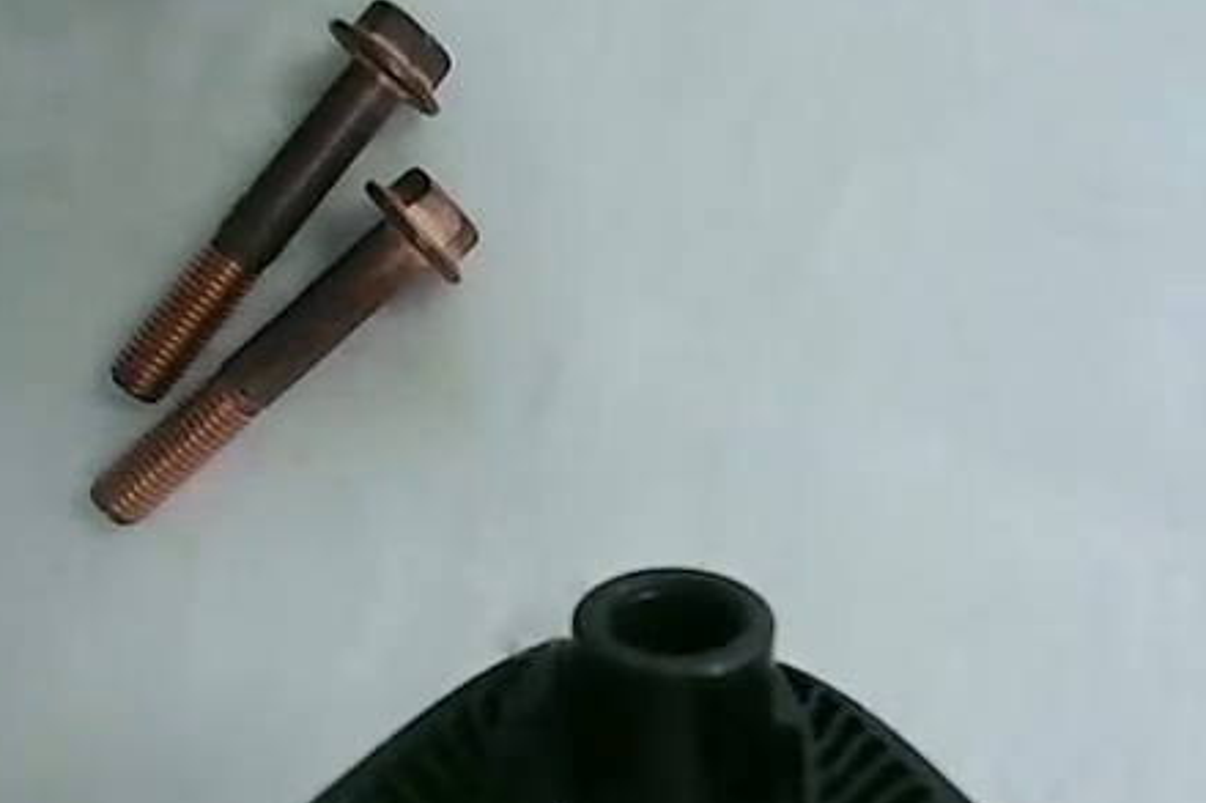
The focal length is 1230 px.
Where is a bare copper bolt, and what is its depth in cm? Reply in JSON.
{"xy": [398, 64], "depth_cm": 18.9}
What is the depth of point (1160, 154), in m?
0.22
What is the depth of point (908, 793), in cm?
11.0
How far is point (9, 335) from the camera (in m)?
0.20
